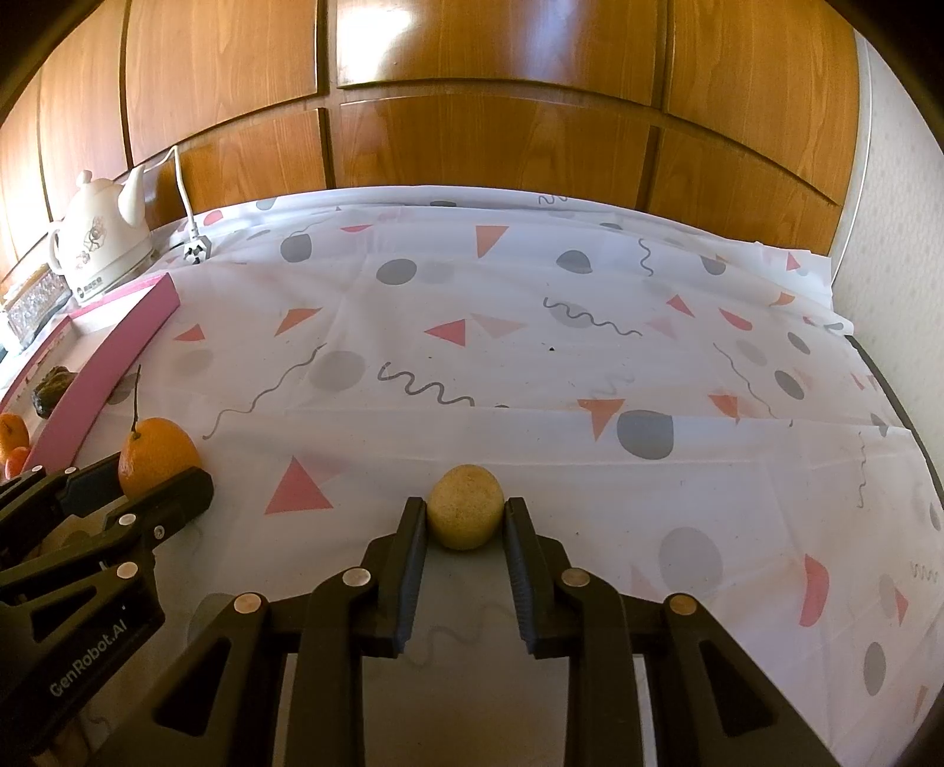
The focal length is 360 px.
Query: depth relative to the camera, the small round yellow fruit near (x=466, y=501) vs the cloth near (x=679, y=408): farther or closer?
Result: closer
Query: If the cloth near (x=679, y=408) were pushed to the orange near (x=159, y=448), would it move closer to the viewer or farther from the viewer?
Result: closer
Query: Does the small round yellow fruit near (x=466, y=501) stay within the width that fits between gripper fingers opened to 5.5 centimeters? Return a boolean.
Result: True
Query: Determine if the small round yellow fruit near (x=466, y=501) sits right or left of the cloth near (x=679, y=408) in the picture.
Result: left
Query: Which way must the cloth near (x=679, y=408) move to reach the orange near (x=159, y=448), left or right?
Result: left
